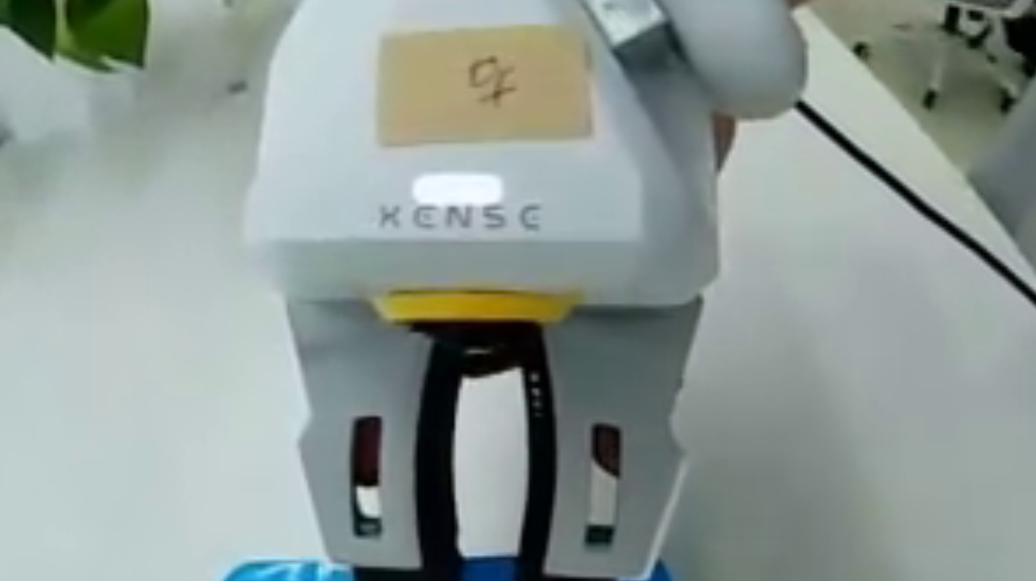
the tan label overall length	25mm
